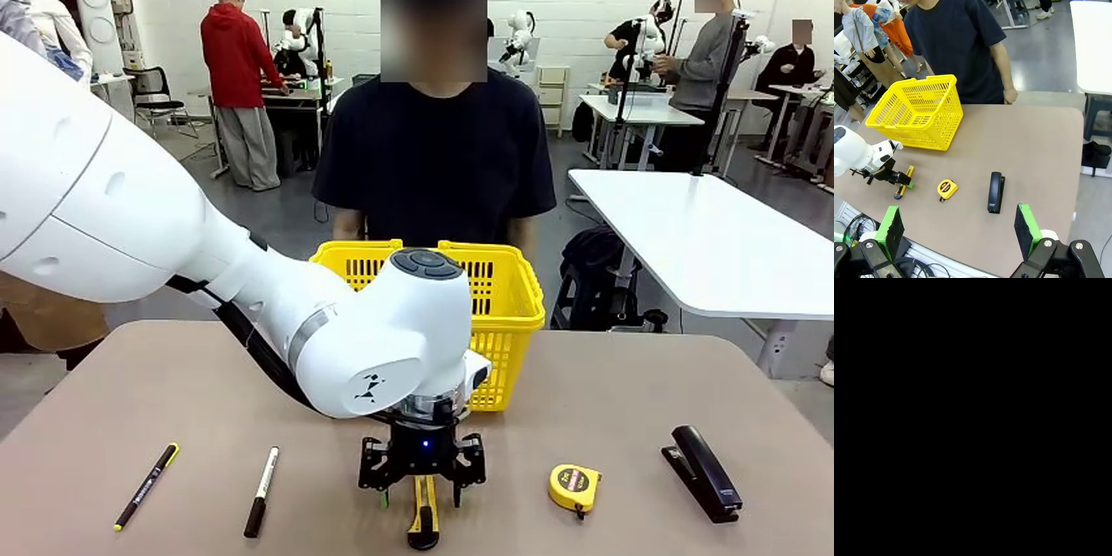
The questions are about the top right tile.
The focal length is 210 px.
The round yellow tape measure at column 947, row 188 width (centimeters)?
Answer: roughly 6.2 cm
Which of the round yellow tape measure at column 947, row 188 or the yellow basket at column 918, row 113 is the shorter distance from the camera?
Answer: That would be the round yellow tape measure.
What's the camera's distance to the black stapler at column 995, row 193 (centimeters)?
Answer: Roughly 57.4 cm.
